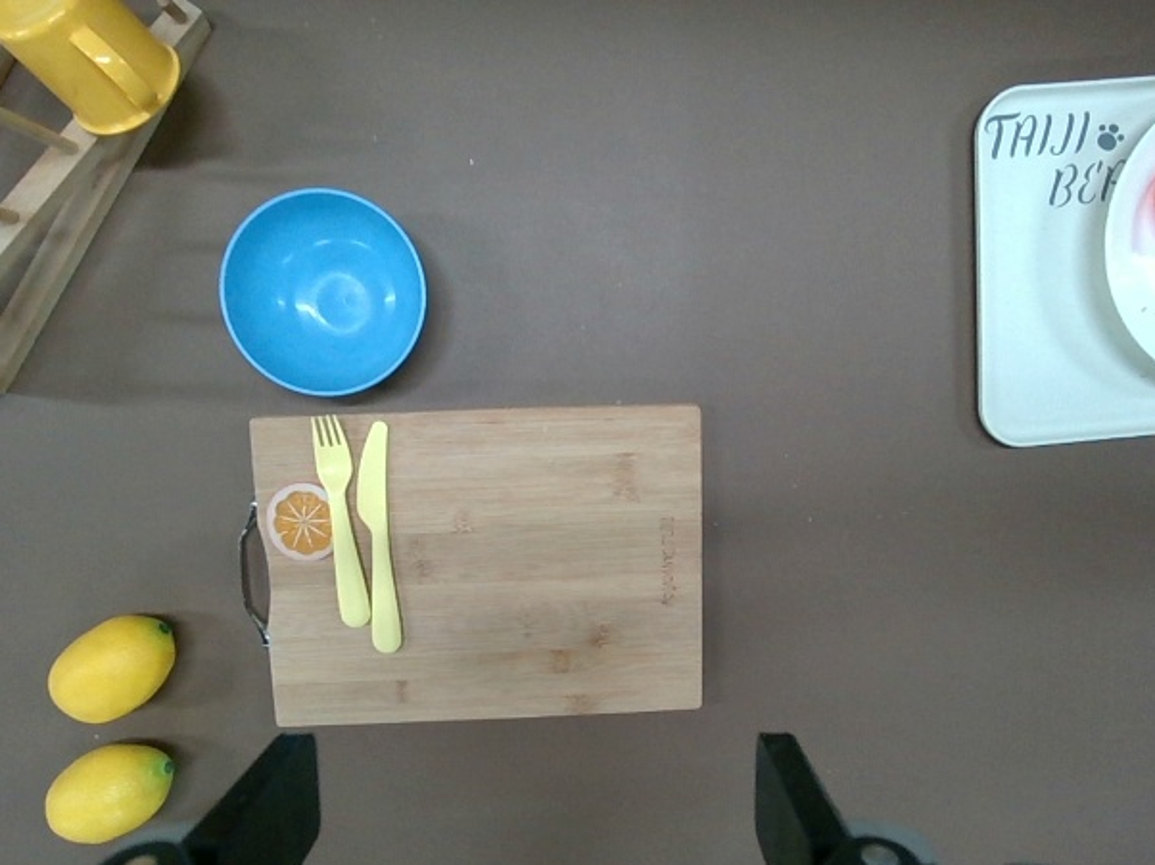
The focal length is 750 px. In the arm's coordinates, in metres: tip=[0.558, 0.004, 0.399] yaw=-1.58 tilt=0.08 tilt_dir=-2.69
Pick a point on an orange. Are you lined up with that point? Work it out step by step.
Orange: at (300, 518)
Spot straight below the gripper: (552, 469)
Gap right in the picture: about -0.185 m
Gap up in the picture: about -0.030 m
Picture right, in the arm's axes = (cos(yaw), sin(yaw)) = (cos(-1.58), sin(-1.58)) = (-0.009, -1.000)
Picture up, in the arm's axes = (-sin(yaw), cos(yaw)) = (1.000, -0.009)
Move = gap right * picture right + gap up * picture up = -0.185 * (-0.009, -1.000) + (-0.030) * (1.000, -0.009) = (-0.028, 0.185) m
New position = tip + move = (0.558, 0.004) + (-0.028, 0.185) = (0.530, 0.189) m
Distance to move = sqrt((-0.028)^2 + 0.185^2) = 0.187 m
Lined up (within 0.02 m)? 0.187 >= 0.02, so no
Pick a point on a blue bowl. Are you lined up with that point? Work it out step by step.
Blue bowl: at (321, 273)
Spot straight below the gripper: (552, 469)
Gap right in the picture: about -0.158 m
Gap up in the picture: about 0.145 m
Picture right, in the arm's axes = (cos(yaw), sin(yaw)) = (cos(-1.58), sin(-1.58)) = (-0.009, -1.000)
Picture up, in the arm's axes = (-sin(yaw), cos(yaw)) = (1.000, -0.009)
Move = gap right * picture right + gap up * picture up = -0.158 * (-0.009, -1.000) + 0.145 * (1.000, -0.009) = (0.146, 0.157) m
New position = tip + move = (0.558, 0.004) + (0.146, 0.157) = (0.704, 0.161) m
Distance to move = sqrt(0.146^2 + 0.157^2) = 0.214 m
Lined up (within 0.02 m)? 0.214 >= 0.02, so no
